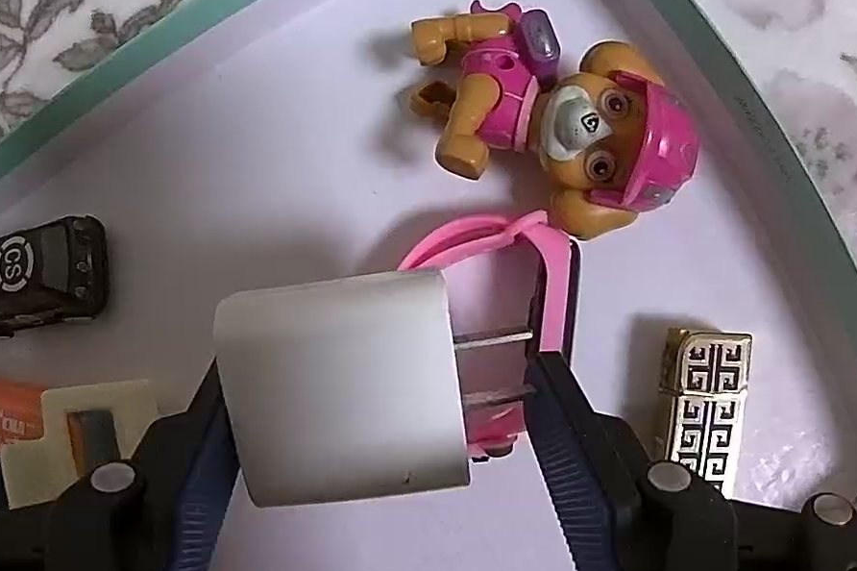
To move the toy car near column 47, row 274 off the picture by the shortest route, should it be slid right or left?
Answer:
Left
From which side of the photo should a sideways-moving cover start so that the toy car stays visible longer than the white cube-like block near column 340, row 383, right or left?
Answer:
Right
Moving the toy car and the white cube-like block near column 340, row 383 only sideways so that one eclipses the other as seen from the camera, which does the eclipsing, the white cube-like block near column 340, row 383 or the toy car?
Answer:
The white cube-like block
